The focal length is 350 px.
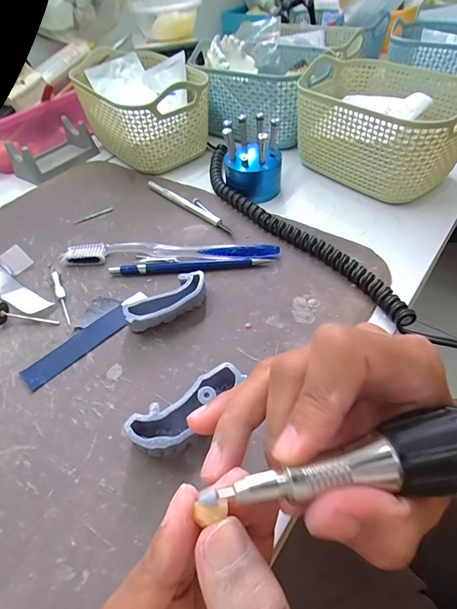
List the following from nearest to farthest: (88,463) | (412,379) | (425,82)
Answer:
1. (412,379)
2. (88,463)
3. (425,82)

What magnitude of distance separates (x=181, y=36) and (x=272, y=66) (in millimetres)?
147

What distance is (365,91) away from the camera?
40.6 centimetres

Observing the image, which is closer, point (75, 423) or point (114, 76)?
point (75, 423)

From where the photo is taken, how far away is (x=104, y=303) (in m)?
0.277

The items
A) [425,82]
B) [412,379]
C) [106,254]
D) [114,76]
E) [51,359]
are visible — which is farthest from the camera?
[114,76]

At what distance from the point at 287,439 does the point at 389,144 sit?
290 mm

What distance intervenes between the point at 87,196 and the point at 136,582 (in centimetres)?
38.0

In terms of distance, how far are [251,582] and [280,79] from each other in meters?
0.424

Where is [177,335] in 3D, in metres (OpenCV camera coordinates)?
(-0.037, 0.023, 0.256)

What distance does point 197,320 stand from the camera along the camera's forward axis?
26.4 centimetres

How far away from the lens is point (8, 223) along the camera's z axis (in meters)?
0.370

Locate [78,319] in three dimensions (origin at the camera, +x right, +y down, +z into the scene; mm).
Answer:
(-115, 11, 270)

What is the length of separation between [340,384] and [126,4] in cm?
59.3

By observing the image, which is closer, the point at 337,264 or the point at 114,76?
the point at 337,264

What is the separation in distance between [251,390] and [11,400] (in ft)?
0.579

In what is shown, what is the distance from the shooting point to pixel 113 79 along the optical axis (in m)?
0.456

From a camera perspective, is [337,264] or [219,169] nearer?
[337,264]

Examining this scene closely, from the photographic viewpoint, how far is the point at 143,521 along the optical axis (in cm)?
17.9

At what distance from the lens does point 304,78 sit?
1.229ft

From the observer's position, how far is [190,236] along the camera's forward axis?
33.2cm

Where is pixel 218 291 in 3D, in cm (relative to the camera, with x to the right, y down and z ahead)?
(-0.8, -1.0, 28.2)

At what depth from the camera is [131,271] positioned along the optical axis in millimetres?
297
